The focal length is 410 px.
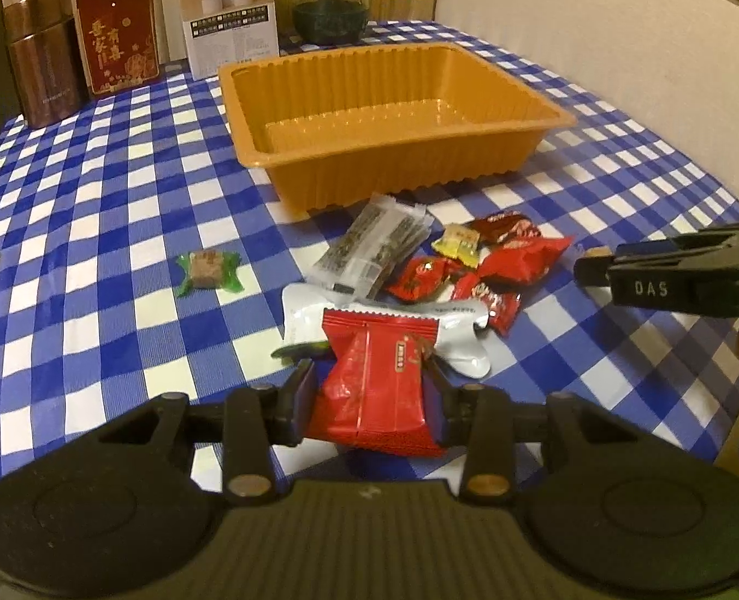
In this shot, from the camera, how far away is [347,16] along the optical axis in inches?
20.73

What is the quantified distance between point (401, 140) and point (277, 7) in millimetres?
531

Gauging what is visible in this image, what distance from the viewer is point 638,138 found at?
427 mm

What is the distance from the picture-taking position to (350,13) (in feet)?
1.725

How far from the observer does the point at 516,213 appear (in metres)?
0.285

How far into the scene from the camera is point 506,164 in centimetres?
32.5

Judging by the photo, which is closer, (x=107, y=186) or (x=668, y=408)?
(x=668, y=408)

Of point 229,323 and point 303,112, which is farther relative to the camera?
point 303,112

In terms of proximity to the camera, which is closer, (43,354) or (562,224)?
(43,354)

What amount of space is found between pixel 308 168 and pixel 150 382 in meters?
0.162

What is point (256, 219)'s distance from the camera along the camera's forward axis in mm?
289

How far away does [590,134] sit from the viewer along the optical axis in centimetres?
41.5

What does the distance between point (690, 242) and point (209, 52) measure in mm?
586

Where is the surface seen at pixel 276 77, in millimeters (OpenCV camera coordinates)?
(-95, -221, 357)

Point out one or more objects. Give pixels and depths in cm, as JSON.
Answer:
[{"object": "red packet", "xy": [376, 389], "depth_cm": 14.3}]

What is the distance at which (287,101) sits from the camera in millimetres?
375

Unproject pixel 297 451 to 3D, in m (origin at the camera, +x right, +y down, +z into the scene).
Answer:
(-0.034, 0.072, 0.182)

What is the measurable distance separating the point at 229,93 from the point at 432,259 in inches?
8.59
